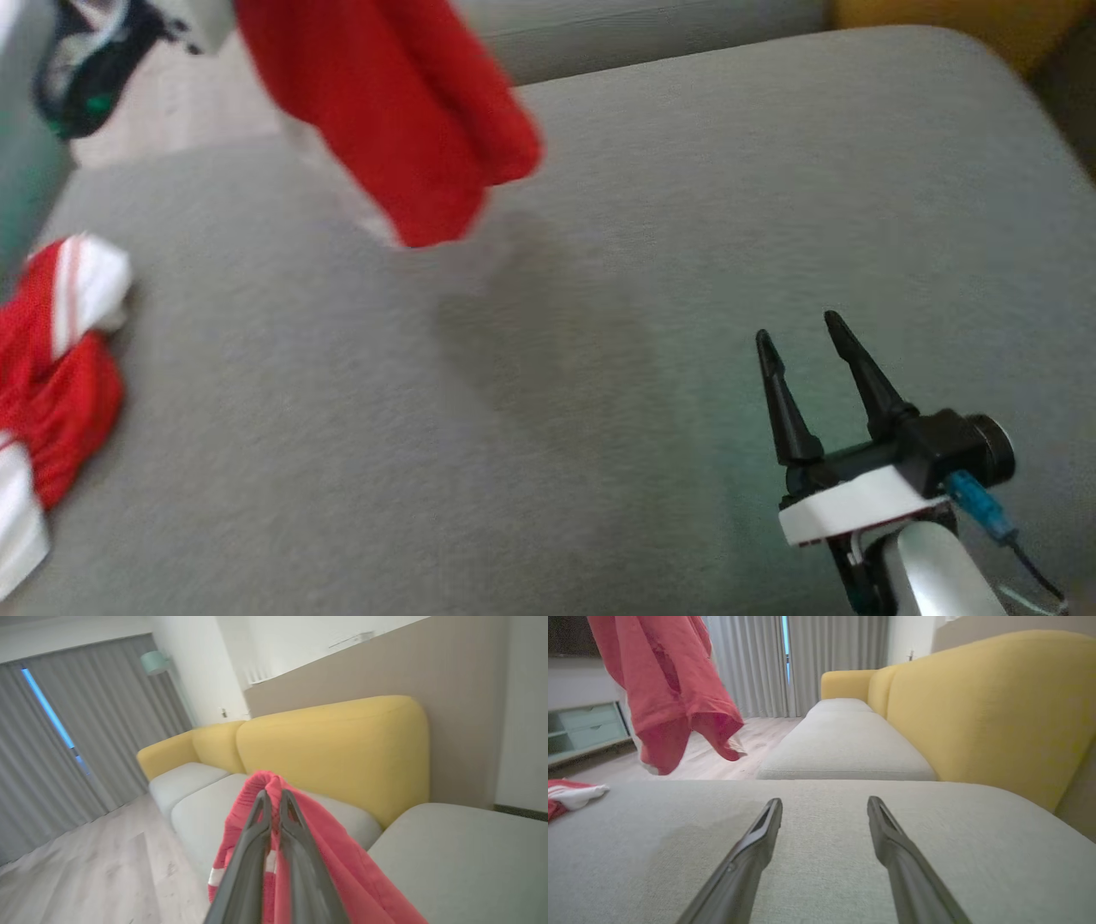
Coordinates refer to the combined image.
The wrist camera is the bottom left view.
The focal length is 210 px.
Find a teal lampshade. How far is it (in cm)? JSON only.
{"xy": [154, 663], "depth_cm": 249.4}
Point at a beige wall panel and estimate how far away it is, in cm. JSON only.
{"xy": [449, 680], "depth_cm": 68.2}
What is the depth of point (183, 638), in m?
2.123
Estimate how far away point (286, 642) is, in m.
1.461
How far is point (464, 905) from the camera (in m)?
0.362
